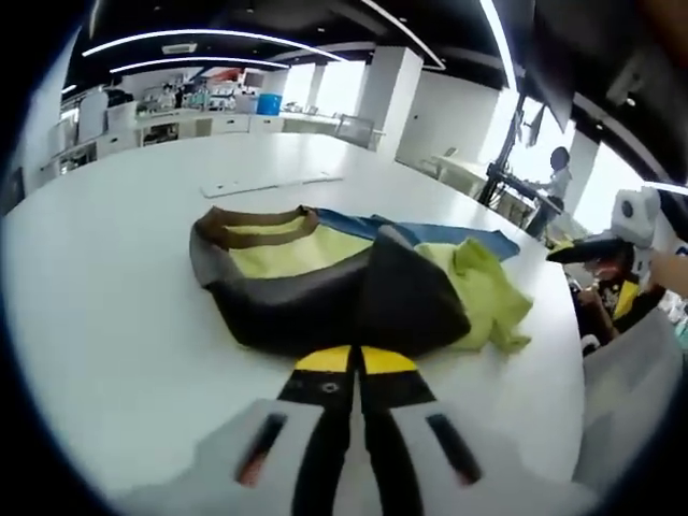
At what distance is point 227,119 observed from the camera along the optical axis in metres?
1.630

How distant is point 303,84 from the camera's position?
534.4cm

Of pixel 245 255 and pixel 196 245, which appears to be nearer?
pixel 196 245

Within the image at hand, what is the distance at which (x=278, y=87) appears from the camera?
5606 millimetres

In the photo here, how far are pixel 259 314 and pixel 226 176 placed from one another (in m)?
0.340

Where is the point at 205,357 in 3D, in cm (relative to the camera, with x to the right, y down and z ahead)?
(-10.0, 7.0, 11.7)

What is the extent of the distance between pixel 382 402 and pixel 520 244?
0.599m

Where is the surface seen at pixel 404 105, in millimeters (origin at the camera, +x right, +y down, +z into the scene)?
(1048, -3034, 3909)

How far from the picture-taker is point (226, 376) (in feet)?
0.369

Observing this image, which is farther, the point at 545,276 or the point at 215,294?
the point at 545,276

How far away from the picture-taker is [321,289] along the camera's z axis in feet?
0.439

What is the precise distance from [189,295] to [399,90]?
477.5 cm

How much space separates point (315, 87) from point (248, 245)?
271.70 inches

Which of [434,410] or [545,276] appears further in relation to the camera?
[545,276]

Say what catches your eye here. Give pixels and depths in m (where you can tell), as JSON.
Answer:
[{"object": "thin pale strip", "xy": [270, 184], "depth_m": 0.363}, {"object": "person", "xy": [559, 172]}, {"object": "garment", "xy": [323, 285], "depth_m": 0.135}, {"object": "white table", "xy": [118, 312]}]

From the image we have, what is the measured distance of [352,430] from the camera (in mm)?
105

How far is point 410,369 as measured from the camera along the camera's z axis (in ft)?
0.301

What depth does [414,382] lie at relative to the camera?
81 mm
